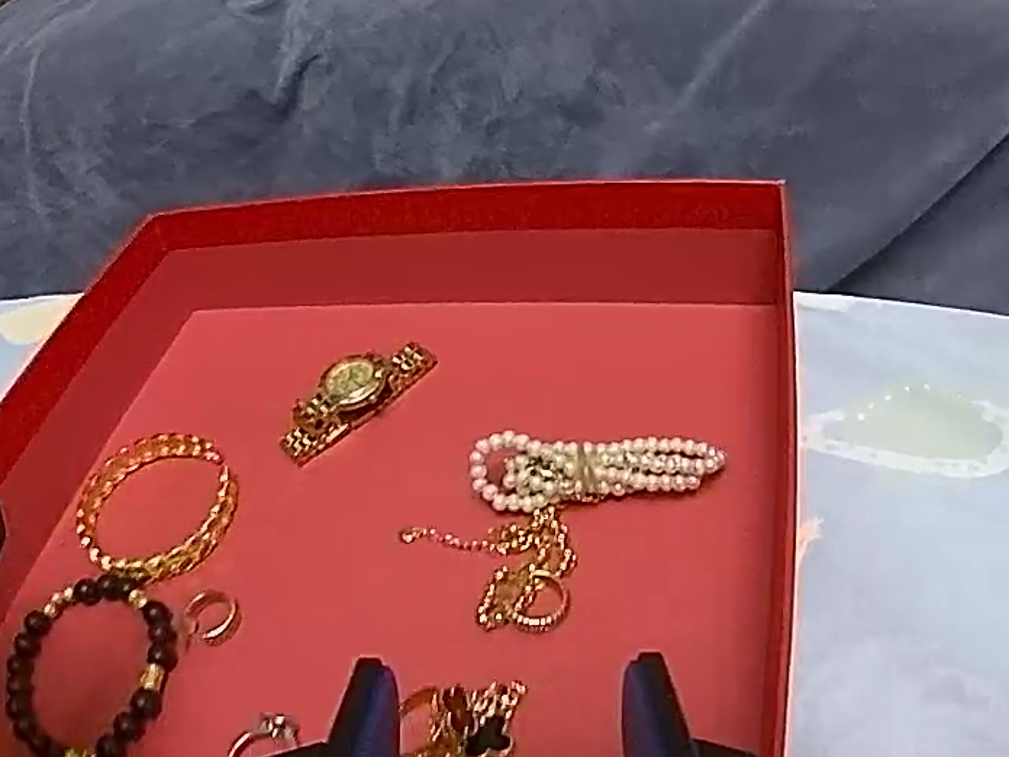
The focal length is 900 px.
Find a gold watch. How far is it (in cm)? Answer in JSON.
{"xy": [358, 382], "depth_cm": 28.6}
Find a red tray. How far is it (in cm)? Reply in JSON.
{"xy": [464, 232], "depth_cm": 30.2}
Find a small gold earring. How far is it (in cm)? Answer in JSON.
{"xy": [213, 617], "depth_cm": 24.8}
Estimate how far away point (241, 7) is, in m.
0.728
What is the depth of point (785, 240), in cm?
24.2
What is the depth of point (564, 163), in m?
0.700
